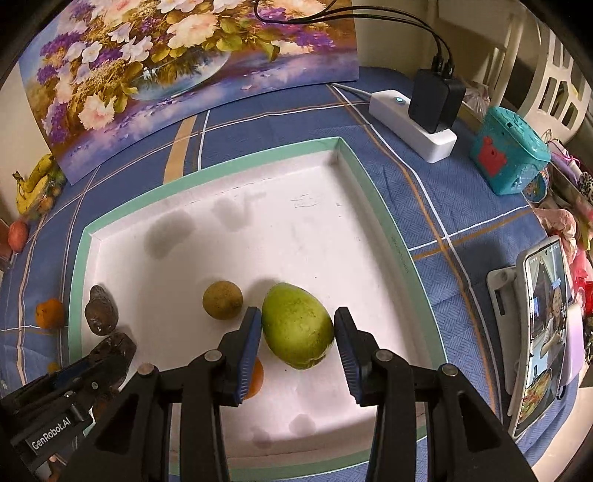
Q: How far from the camera would you say the small tan round fruit at <222, 299> is? [cm]
A: 13 cm.
Q: Which has the lower depth value, point <424, 161> or point <415, 268>?
A: Point <415, 268>.
Q: Need the farther of the green mango-like fruit at <297, 326> and point <328, 275> from the camera.
A: Point <328, 275>.
Q: camera to point <321, 146> distance pls
[cm]
A: 18 cm.
Q: Would point <348, 295> be farther from the viewpoint than point <432, 352>? Answer yes or no.
A: Yes.
Q: Compute the depth of point <305, 439> in camera coordinates. [cm]
A: 11 cm.
Q: I'd like to know the distance between the green mango-like fruit at <297, 326> and the small tan round fruit at <222, 299>. [cm]
A: 5 cm.
